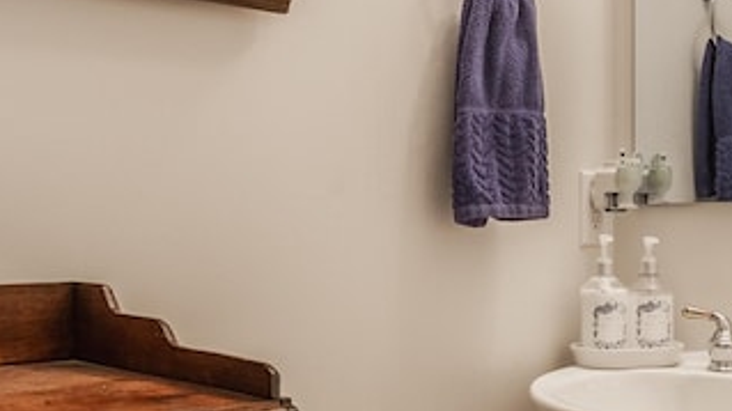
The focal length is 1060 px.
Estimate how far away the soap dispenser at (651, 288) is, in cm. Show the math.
Opposite edges: (650, 235), (655, 349)
Actual size ≈ 17.3 cm
Size in pixels = √((655 − 650)² + (349 − 235)²) = 114 px
Depth = focal length × actual size ÷ size in pixels = 1060 × 17.3 ÷ 114 = 160.9 cm
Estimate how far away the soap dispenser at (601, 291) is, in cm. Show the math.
Opposite edges: (605, 232), (604, 351)
Actual size ≈ 18.1 cm
Size in pixels = √((605 − 604)² + (351 − 232)²) = 119 px
Depth = focal length × actual size ÷ size in pixels = 1060 × 18.1 ÷ 119 = 161.2 cm
